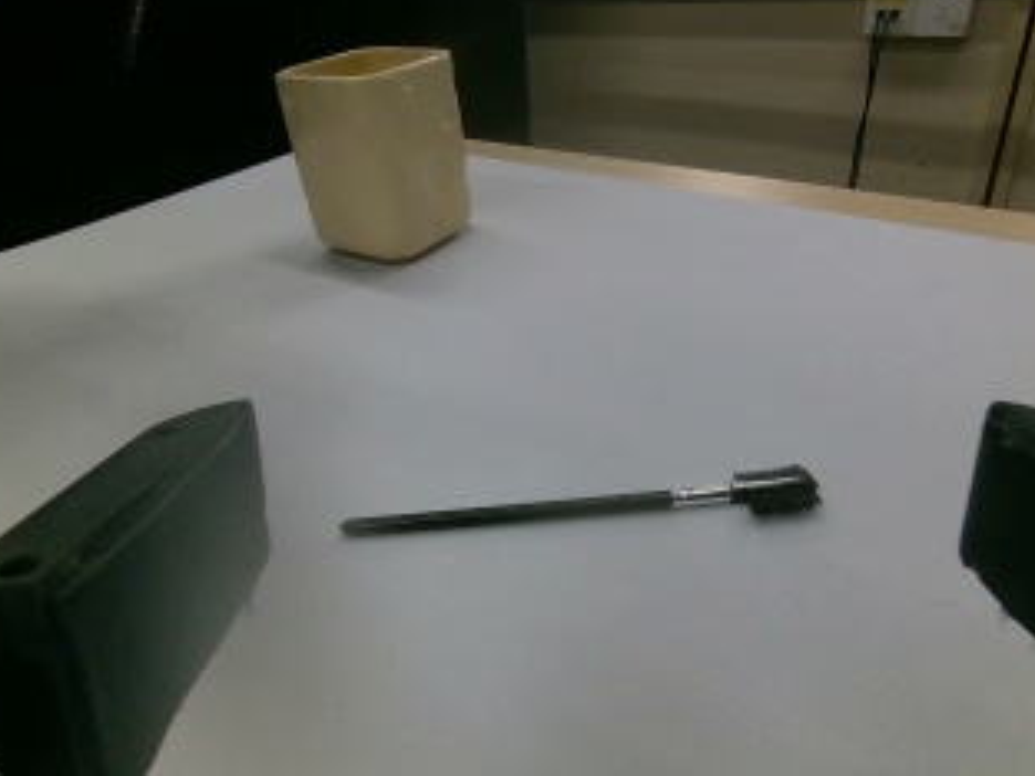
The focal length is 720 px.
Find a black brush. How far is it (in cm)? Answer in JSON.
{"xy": [774, 492], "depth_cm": 24.0}
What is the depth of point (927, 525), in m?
0.229
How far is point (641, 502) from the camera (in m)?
0.246
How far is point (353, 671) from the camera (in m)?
0.204
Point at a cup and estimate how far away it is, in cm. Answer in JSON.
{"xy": [369, 101], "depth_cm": 38.3}
